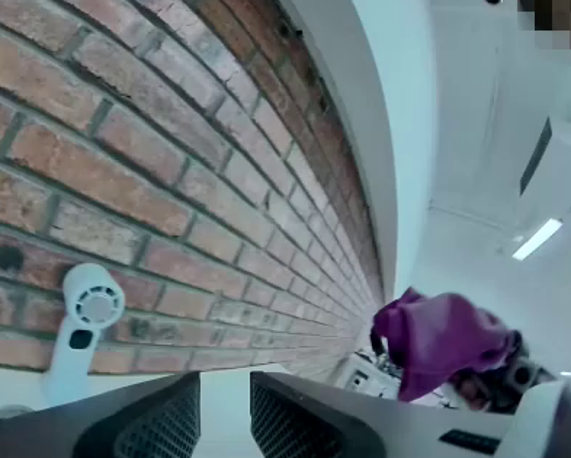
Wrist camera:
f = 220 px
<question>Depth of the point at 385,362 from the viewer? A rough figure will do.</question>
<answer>approximately 1637 millimeters</answer>
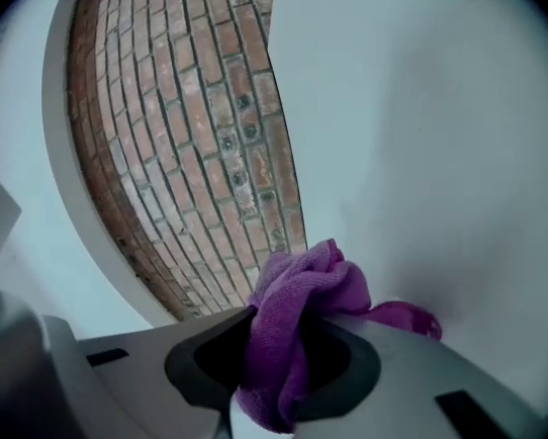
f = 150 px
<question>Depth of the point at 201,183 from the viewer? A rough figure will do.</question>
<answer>approximately 394 millimeters</answer>
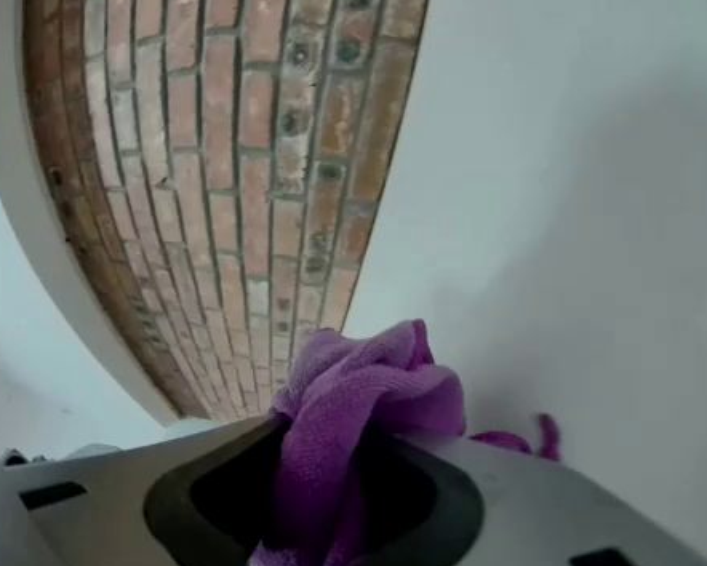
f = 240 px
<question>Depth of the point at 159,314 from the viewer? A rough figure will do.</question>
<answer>approximately 523 millimeters</answer>
